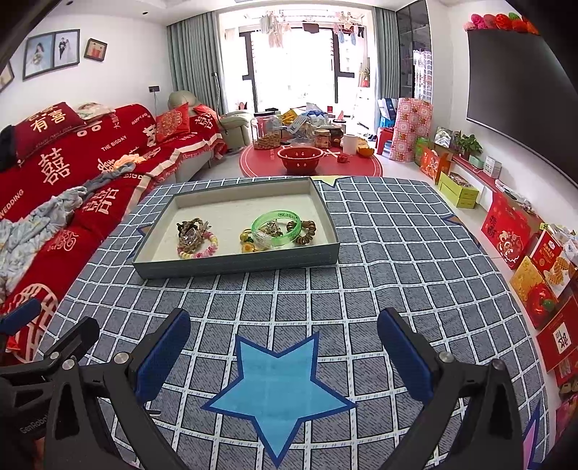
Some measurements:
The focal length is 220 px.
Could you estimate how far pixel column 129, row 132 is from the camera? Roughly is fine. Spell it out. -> one hundred forty-six centimetres
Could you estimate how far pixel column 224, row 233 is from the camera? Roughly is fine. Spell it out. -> thirty-five centimetres
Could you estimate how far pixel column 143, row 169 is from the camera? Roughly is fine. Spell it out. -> one hundred ten centimetres
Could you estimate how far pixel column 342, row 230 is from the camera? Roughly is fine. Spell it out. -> thirty-five centimetres
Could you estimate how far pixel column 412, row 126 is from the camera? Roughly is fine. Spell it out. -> one hundred ninety centimetres
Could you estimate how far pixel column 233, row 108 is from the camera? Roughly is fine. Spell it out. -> three hundred forty-two centimetres
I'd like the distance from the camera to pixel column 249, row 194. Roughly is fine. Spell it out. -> forty-three centimetres
